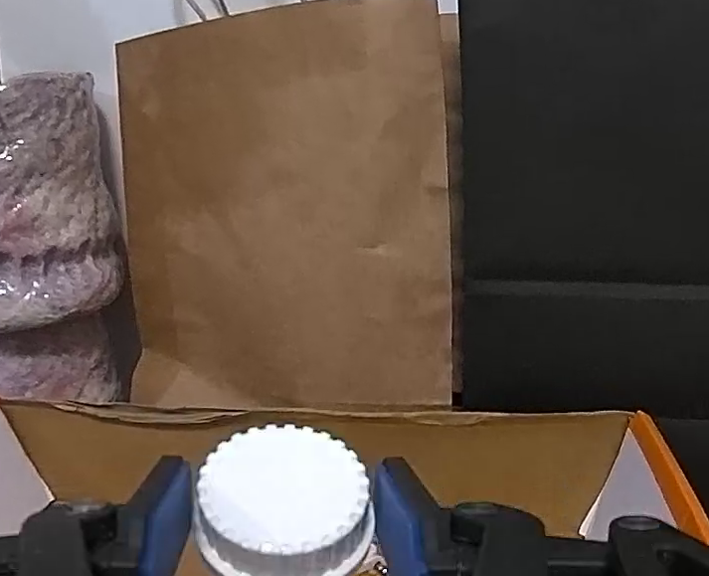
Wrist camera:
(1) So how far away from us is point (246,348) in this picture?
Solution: 414 mm
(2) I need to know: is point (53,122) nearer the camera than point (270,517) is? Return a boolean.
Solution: false
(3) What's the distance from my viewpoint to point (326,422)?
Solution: 336 mm
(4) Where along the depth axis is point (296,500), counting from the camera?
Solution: 137 mm
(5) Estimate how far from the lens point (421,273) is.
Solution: 379 mm
